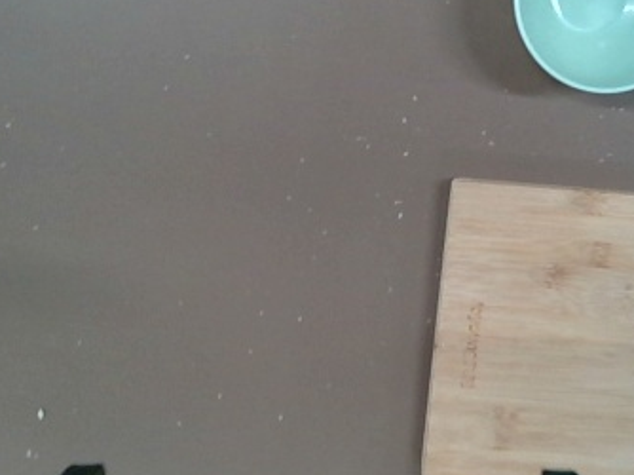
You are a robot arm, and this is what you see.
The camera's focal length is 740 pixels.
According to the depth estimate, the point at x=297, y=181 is 530 mm from the camera.
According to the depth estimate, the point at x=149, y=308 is 566 mm from the camera.
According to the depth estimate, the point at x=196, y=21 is 510 mm from the camera.
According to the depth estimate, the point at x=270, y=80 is 515 mm from the camera.
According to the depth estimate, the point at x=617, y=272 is 509 mm from the camera.
